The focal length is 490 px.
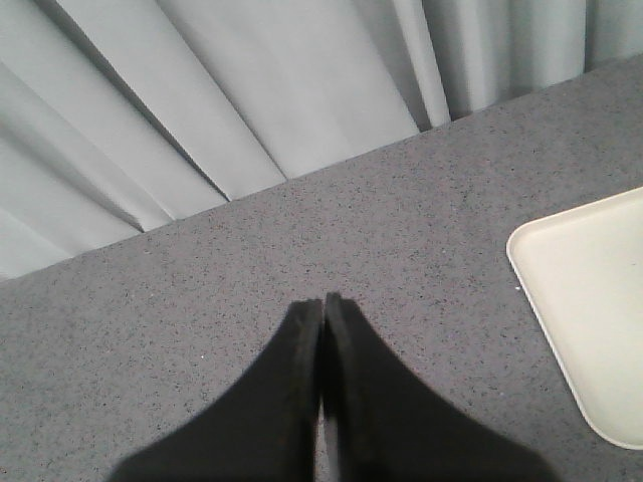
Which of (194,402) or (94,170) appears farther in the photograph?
(94,170)

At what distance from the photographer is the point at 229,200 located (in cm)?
69.0

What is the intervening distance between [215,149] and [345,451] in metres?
0.56

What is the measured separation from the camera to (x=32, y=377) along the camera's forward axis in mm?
619

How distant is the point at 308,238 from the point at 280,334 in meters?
0.51

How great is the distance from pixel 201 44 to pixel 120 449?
1.432 ft

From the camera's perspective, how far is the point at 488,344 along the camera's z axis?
45.2 centimetres

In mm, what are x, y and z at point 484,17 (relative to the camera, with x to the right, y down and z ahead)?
(182, -226, 557)

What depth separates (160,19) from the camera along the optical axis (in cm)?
48.4

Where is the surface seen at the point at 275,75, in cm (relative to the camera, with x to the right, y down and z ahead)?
(-5.4, -16.4, 56.8)

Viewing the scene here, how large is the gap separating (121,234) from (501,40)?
0.57 metres

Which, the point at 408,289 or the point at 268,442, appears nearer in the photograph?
the point at 268,442

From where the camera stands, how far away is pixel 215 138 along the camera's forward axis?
0.59 m

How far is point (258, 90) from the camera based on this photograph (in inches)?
22.94

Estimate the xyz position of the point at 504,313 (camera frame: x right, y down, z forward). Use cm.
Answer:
(17.1, 8.9, 46.5)

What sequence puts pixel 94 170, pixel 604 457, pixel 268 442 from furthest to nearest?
pixel 94 170 → pixel 604 457 → pixel 268 442

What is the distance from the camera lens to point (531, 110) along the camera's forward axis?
1.989ft

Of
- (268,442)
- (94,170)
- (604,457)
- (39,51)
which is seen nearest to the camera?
(268,442)

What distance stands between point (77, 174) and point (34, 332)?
0.735 ft

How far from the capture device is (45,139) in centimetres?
59.2

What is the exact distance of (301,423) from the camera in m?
0.07

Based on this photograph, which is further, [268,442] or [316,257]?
[316,257]

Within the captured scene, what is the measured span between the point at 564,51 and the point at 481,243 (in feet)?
0.87
